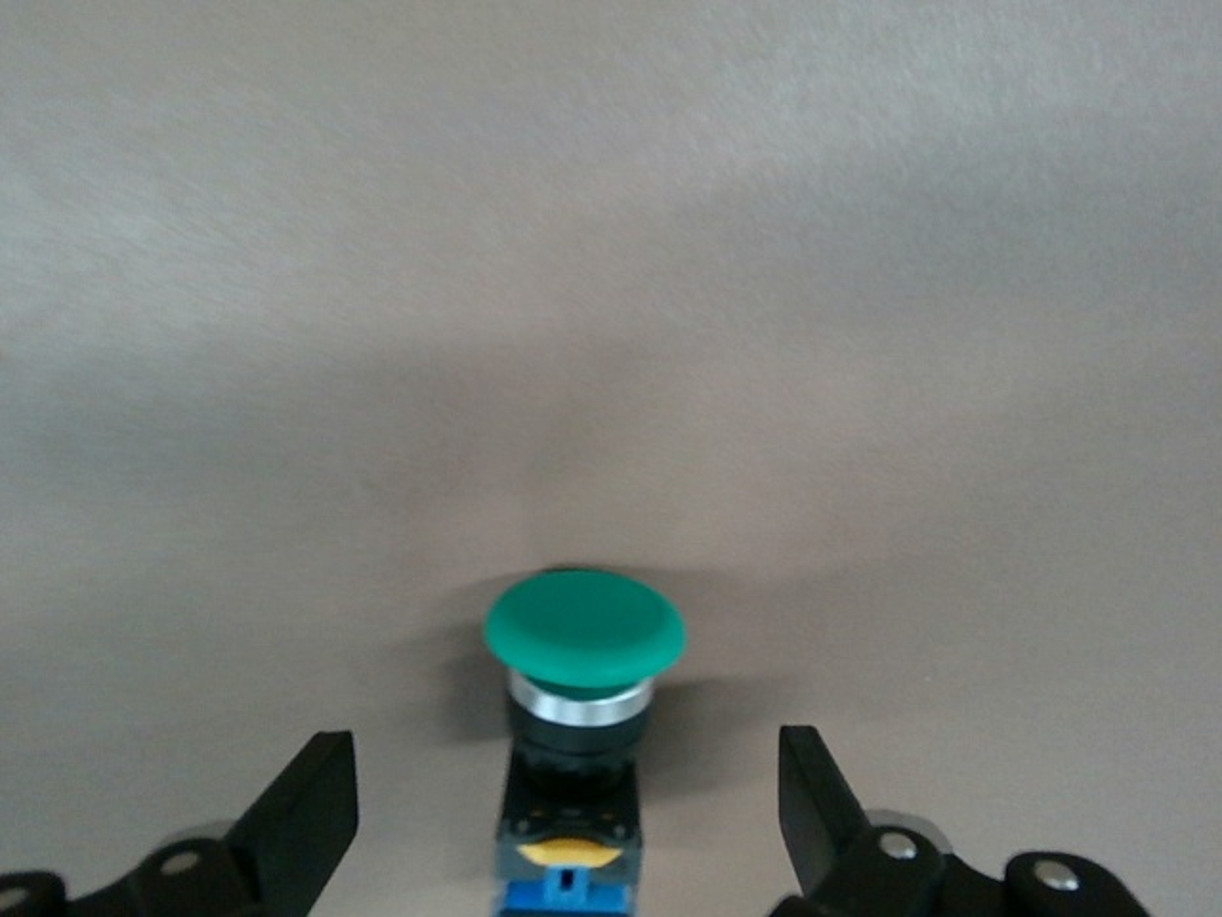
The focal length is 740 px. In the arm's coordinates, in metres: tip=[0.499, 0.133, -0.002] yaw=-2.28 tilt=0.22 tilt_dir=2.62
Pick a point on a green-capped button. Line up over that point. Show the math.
Green-capped button: pixel (583, 660)
Going straight down, the gripper lands at: (570, 746)
Offset right in the image ≈ 0.004 m
Offset up in the image ≈ 0.035 m
Image right, in the arm's axes = (cos(yaw), sin(yaw)) = (cos(-2.28), sin(-2.28)) = (-0.651, -0.759)
Image up, in the arm's axes = (-sin(yaw), cos(yaw)) = (0.759, -0.651)
Move = offset right * image right + offset up * image up = 0.004 * (-0.651, -0.759) + 0.035 * (0.759, -0.651) = (0.024, -0.026) m
Target = tip + move = (0.499, 0.133) + (0.024, -0.026) = (0.523, 0.107) m
Distance to move = sqrt(0.024^2 + (-0.026)^2) = 0.035 m
Already lined up (within 0.02 m)? 0.035 >= 0.02, so no
